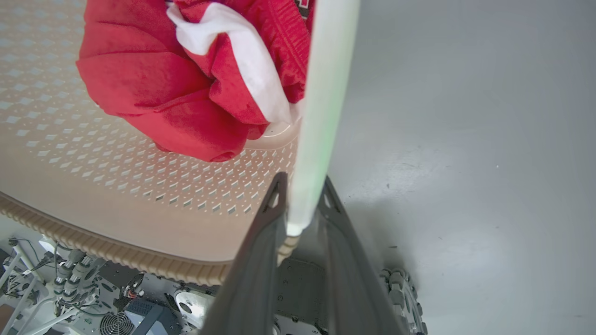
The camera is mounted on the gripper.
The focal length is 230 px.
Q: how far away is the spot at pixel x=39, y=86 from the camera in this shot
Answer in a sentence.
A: Along the camera's viewing axis, the spot at pixel x=39, y=86 is 20.4 cm out.
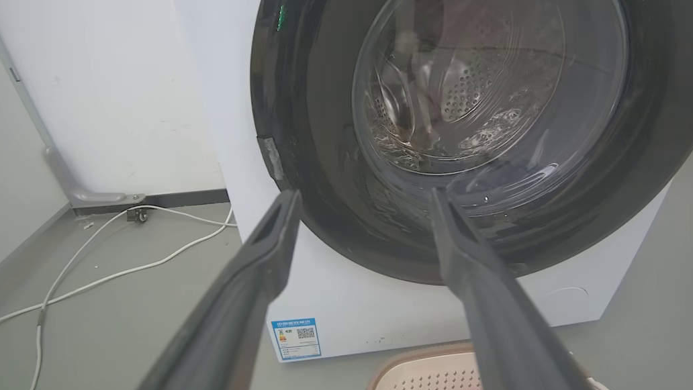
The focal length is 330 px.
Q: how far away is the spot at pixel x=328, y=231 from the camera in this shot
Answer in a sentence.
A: Along the camera's viewing axis, the spot at pixel x=328, y=231 is 40.0 cm out.
